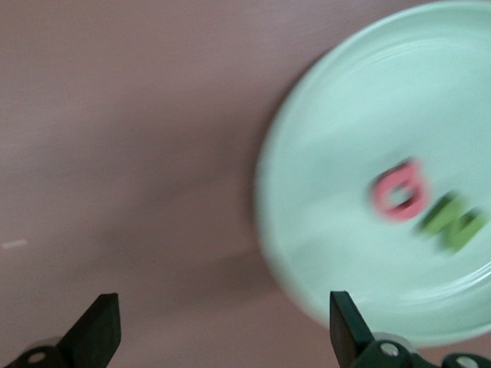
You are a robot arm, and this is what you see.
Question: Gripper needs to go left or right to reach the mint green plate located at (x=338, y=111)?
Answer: right

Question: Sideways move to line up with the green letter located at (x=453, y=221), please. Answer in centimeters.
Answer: right by 14

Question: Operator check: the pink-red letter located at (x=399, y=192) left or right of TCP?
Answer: right

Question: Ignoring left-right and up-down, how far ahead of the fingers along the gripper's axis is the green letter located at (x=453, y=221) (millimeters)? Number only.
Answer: 53

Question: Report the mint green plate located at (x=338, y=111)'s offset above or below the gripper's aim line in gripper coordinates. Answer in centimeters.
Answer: up by 9

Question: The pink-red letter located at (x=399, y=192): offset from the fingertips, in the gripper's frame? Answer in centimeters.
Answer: right by 10, up by 4 and forward by 5

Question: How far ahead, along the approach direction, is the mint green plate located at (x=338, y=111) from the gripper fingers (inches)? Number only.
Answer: 2

